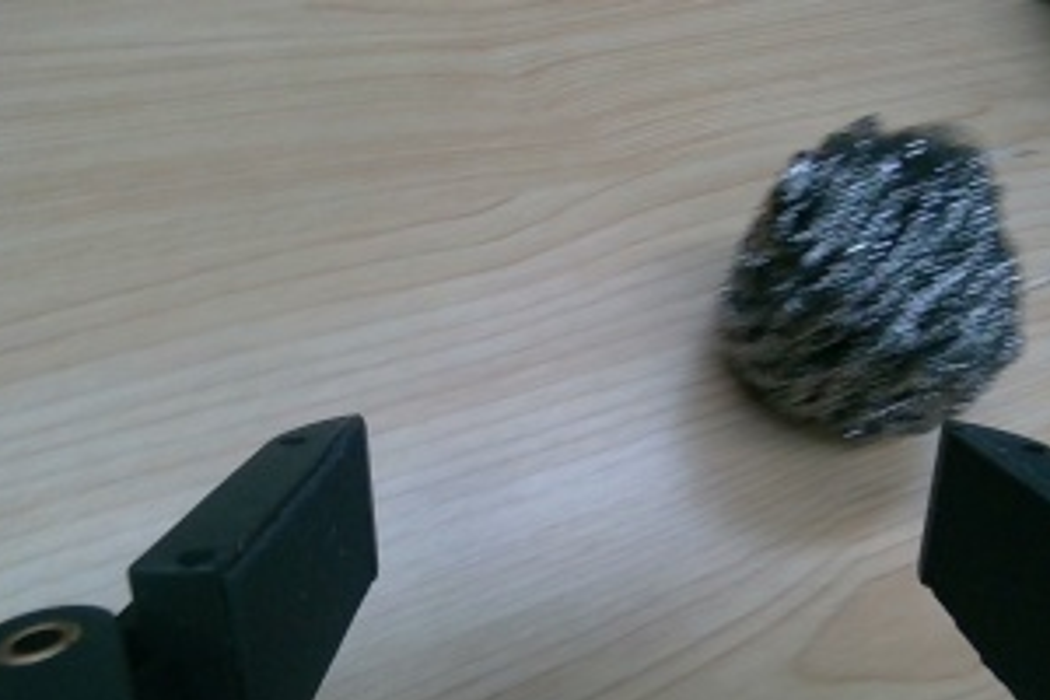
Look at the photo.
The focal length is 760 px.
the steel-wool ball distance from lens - 14 cm
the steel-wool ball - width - 5 cm
